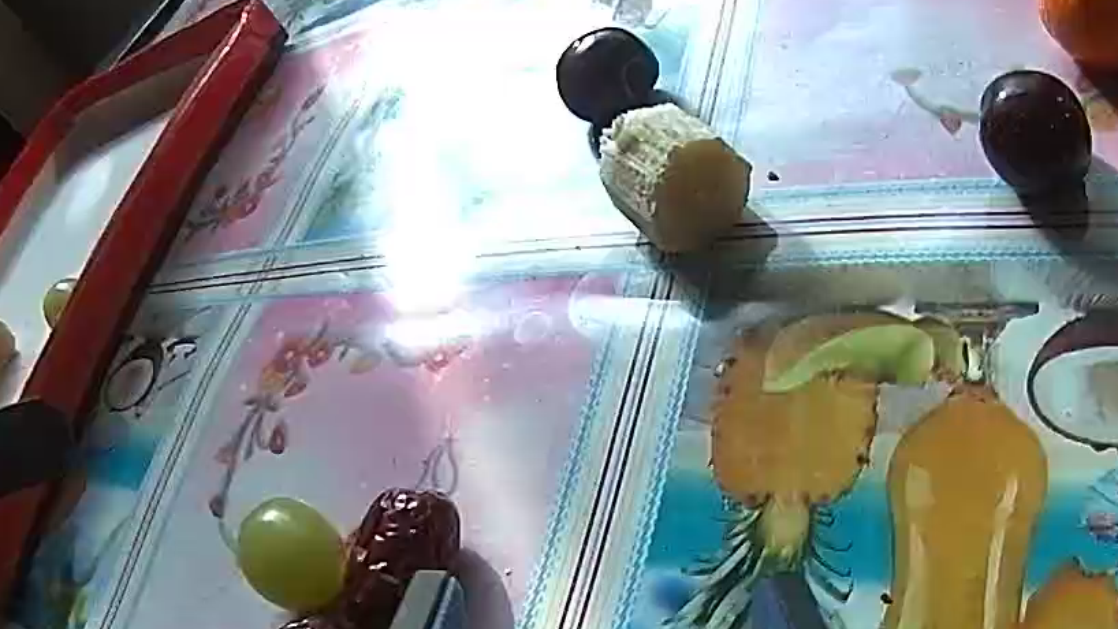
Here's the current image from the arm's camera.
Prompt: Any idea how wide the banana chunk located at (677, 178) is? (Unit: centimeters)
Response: My estimate is 3.5 centimetres.

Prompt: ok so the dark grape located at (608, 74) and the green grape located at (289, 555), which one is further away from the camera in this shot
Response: I think the dark grape.

